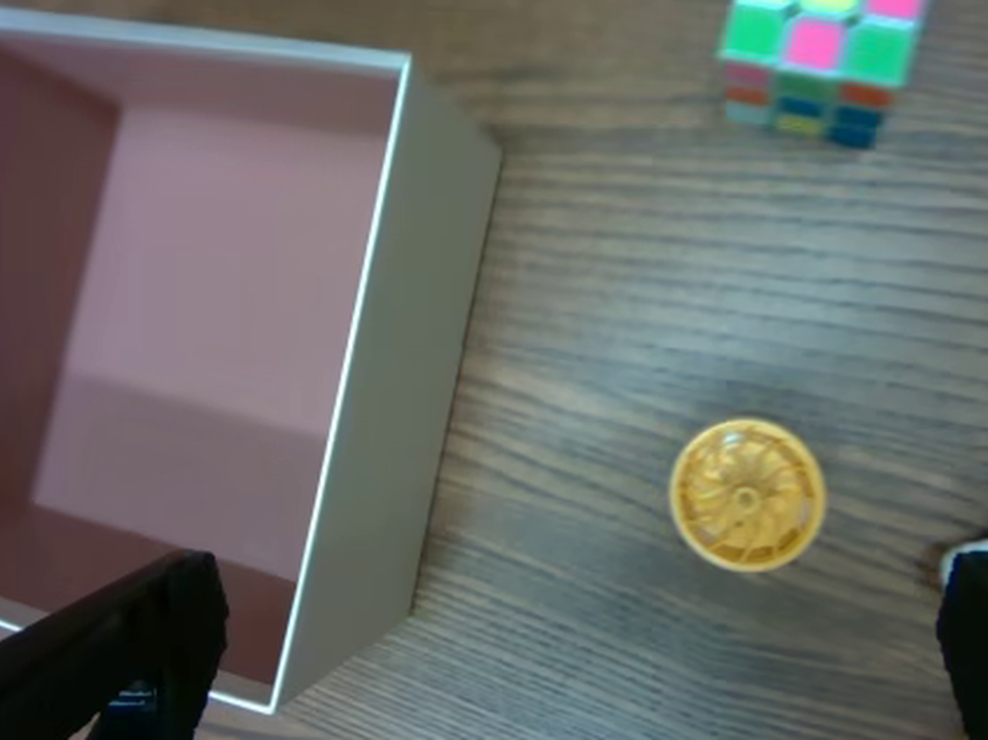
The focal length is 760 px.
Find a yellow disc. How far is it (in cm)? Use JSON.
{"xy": [746, 479], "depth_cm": 25.2}
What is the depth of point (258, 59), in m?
0.241
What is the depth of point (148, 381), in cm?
33.4
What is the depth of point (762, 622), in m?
0.269
